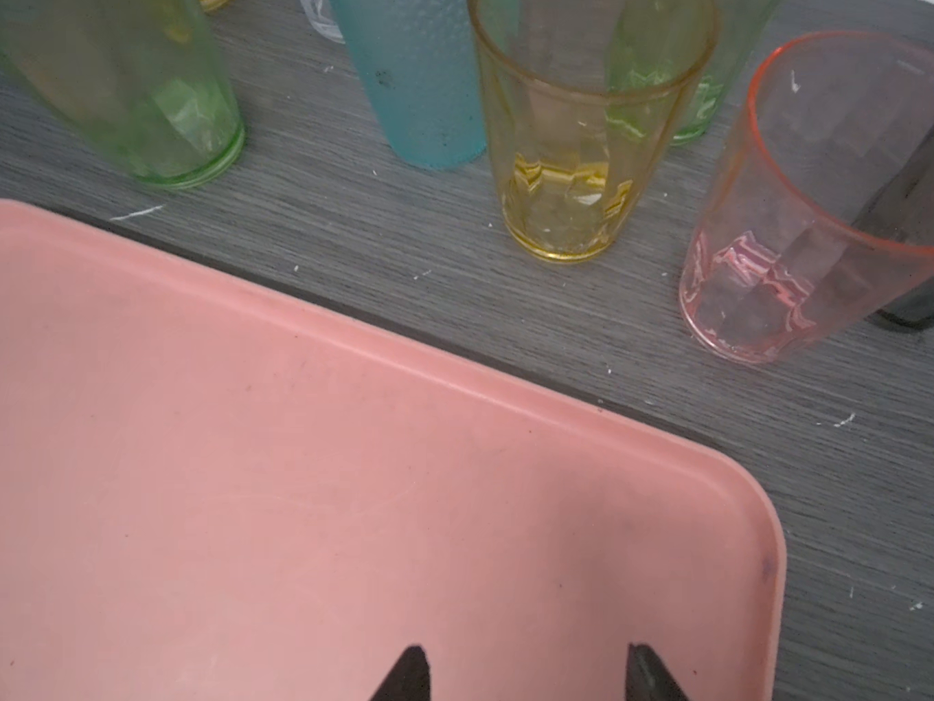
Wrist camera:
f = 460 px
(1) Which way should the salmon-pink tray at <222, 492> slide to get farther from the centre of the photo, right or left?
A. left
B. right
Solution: A.
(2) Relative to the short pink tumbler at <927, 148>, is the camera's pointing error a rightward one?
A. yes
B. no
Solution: B.
